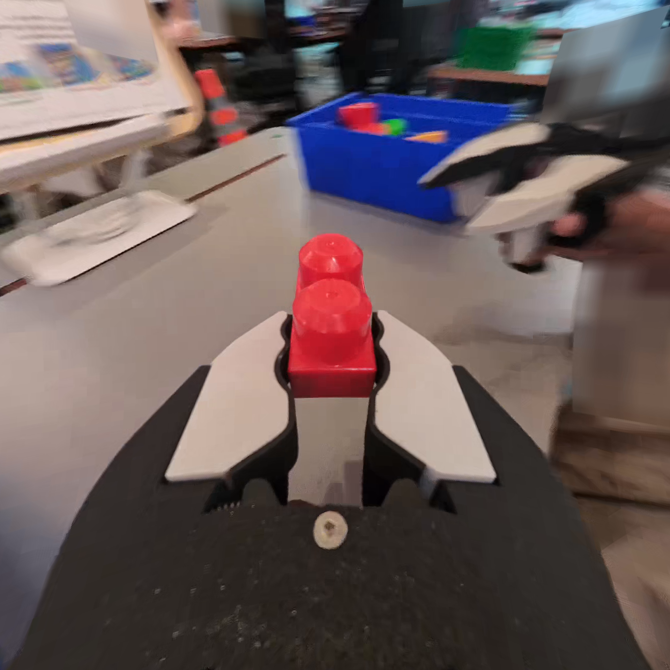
[request] Farther one, pixel (1, 365) or the red block at (332, 319)?
[reply] pixel (1, 365)
[request] What distance is pixel (76, 86) from the camera at (inches)? Round it.
[reply] 12
[request] Give the depth of pixel (542, 253) relative to the camera. Measure in inches. Round it.
[reply] 9
